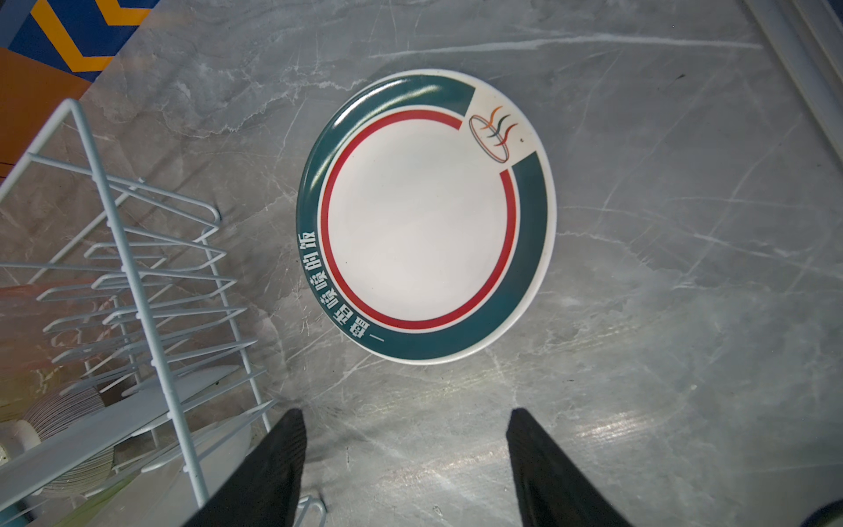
How wide does the plate seen at column 426, row 209 measure?
=> The plate seen at column 426, row 209 is approximately 0.179 meters in width.
Tell me how far into the scene the plate seen at column 426, row 209 sits, measured from the camera.
=> The camera sees the plate seen at column 426, row 209 at a depth of 0.207 meters.
